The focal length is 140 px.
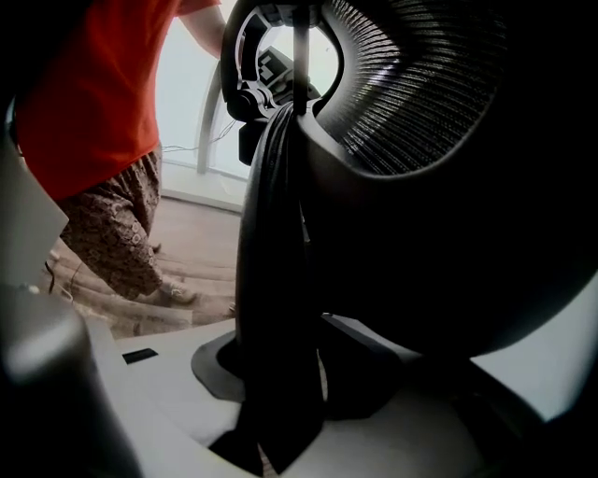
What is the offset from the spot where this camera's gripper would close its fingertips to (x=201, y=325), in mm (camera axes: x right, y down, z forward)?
(-569, 459, 550)

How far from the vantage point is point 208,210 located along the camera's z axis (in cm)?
102.1

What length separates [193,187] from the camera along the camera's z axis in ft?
3.08

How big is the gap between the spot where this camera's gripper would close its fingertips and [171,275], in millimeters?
996

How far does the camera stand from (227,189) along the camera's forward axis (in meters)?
1.11

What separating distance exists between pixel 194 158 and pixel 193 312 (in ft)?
3.84

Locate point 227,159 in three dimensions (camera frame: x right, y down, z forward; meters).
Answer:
(-0.612, -0.682, 1.037)

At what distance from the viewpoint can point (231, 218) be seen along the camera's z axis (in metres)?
1.11

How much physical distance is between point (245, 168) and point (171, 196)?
66.7cm

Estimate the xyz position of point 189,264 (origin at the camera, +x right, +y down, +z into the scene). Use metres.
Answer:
(-0.720, 0.170, 0.781)

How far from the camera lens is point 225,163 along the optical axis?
1.07 metres

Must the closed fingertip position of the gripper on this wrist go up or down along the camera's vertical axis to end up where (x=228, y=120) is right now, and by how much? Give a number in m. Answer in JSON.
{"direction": "up", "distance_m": 0.888}

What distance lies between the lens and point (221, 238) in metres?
0.99

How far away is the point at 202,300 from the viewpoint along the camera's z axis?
28.85 inches

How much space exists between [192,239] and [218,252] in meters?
0.21

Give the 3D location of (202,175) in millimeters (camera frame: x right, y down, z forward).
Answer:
(-834, -551, 1017)

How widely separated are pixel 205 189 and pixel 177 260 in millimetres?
602

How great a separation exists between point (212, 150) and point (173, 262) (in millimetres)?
898

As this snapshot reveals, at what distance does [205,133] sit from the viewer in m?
0.75

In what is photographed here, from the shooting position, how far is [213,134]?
2.663 ft

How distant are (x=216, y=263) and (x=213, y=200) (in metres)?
0.51
